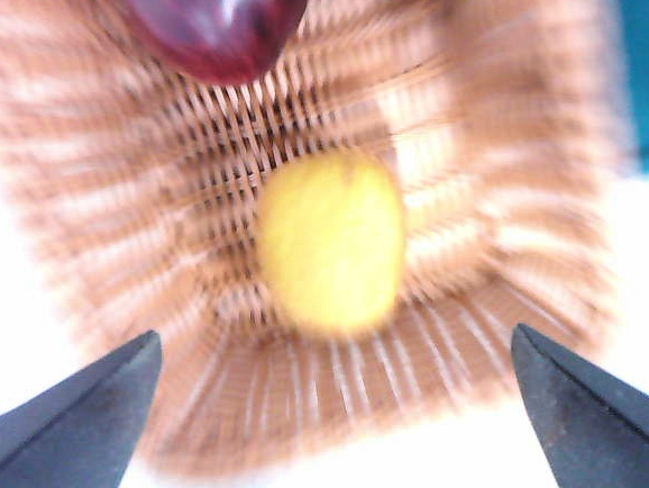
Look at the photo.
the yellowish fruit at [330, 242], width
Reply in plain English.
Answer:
The estimated width of the yellowish fruit at [330, 242] is 56 millimetres.
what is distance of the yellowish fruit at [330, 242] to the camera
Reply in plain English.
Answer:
The yellowish fruit at [330, 242] is at a depth of 178 millimetres.
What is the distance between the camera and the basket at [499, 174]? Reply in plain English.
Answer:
From the viewpoint of this photo, the basket at [499, 174] is 200 millimetres away.
